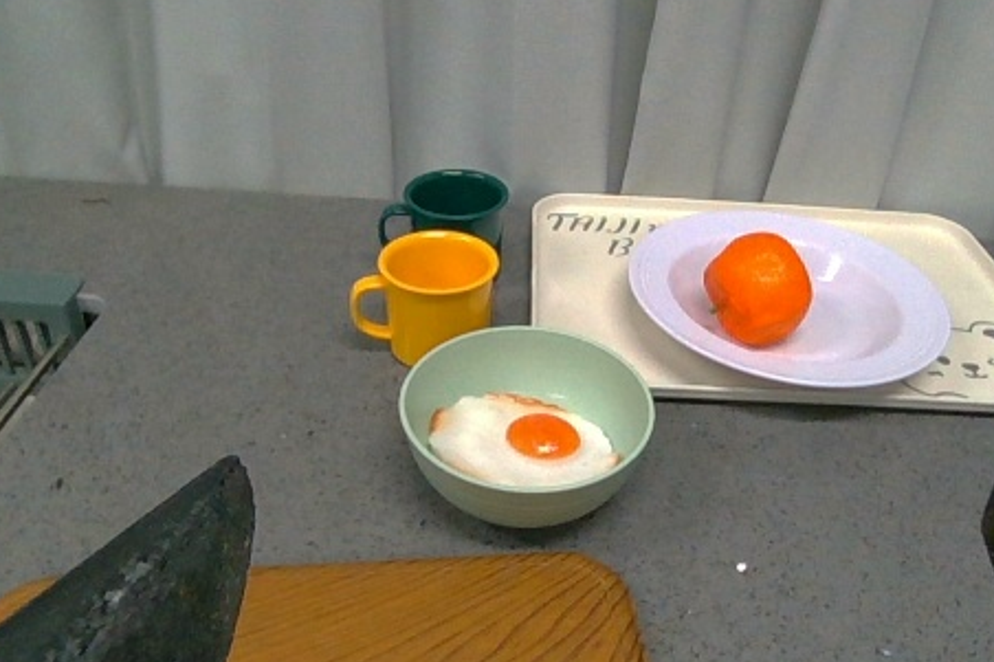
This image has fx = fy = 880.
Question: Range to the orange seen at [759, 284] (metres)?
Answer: The orange seen at [759, 284] is at a depth of 0.572 m.

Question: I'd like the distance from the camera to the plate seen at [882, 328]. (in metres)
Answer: From the lens, the plate seen at [882, 328] is about 0.629 m away.

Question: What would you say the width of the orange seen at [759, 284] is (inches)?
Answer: For the orange seen at [759, 284], the width is 2.6 in.

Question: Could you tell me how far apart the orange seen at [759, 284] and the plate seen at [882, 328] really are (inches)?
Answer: A string stretched from the orange seen at [759, 284] to the plate seen at [882, 328] would measure 4.8 in.

